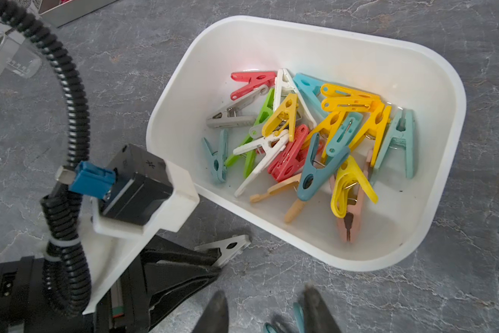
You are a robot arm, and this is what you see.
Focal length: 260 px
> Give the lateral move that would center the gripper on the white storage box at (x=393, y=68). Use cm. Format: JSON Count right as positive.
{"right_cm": 10.8}
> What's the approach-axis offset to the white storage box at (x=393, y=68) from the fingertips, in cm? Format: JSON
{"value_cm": 16.2}
